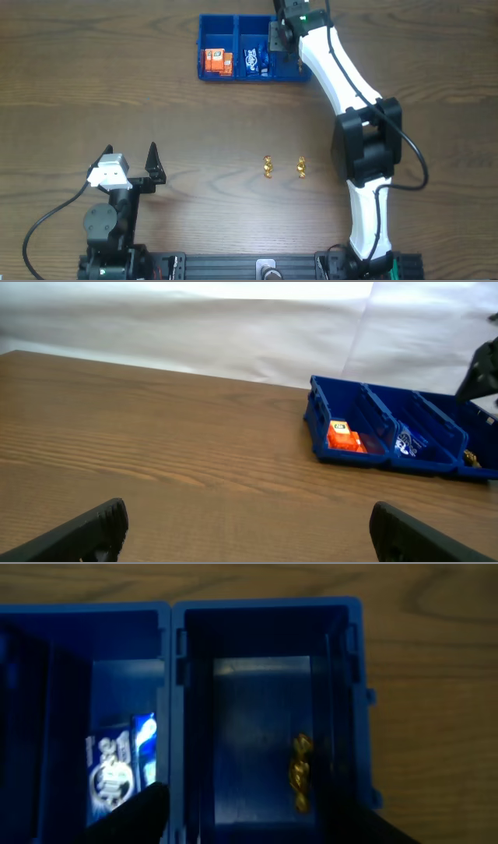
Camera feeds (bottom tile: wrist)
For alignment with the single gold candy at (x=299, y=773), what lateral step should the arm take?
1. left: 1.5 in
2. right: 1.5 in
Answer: 2
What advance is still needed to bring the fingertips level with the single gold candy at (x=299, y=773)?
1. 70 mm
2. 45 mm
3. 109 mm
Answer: 1
